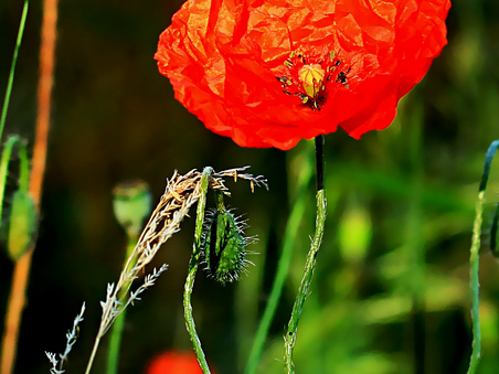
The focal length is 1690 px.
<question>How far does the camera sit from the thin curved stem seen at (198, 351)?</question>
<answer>0.360 m</answer>
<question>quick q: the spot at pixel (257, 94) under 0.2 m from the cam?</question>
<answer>no</answer>
